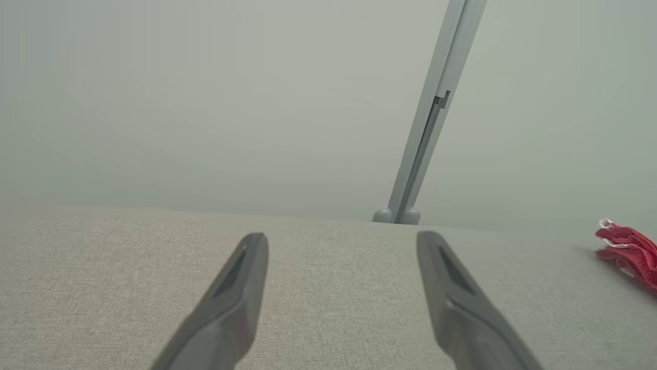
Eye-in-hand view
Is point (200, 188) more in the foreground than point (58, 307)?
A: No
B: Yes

A

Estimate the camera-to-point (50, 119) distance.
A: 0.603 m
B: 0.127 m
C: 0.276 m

A

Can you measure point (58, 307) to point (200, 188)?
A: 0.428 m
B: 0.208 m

A

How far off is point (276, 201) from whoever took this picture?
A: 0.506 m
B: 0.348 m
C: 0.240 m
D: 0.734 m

D

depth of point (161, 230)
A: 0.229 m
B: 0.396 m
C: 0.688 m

B

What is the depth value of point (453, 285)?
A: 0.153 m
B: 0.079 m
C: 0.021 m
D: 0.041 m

B

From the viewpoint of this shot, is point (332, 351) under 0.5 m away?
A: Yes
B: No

A

